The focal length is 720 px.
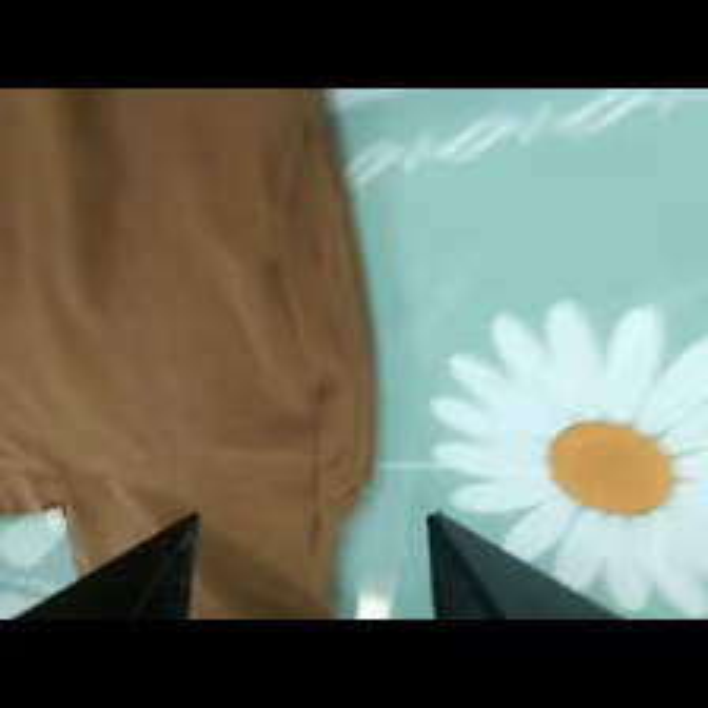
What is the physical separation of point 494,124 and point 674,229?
0.195 feet

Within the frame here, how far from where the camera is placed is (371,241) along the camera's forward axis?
252 millimetres

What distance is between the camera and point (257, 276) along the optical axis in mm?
278

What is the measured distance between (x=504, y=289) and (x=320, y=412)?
0.311 ft

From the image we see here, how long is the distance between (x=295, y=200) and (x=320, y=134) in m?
0.03

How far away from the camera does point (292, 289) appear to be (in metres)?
0.28

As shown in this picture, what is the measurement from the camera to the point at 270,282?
10.89 inches

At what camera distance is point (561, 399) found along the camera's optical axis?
0.25 meters

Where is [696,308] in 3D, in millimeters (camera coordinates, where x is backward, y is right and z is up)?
(-213, 114, 25)

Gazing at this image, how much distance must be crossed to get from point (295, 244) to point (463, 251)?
62 millimetres

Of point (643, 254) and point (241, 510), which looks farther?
point (241, 510)

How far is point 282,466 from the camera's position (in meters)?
0.32

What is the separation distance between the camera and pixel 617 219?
0.693 feet

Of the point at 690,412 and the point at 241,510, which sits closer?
the point at 690,412

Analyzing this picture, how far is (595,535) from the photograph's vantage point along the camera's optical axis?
27.1cm

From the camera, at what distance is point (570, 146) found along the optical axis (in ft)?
0.68

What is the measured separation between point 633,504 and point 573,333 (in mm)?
69

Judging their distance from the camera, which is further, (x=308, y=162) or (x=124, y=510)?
(x=124, y=510)

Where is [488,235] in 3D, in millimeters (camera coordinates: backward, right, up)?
(-231, 58, 50)

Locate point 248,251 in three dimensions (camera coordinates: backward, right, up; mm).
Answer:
(-273, -22, 54)

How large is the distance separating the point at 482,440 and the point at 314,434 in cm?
7.1
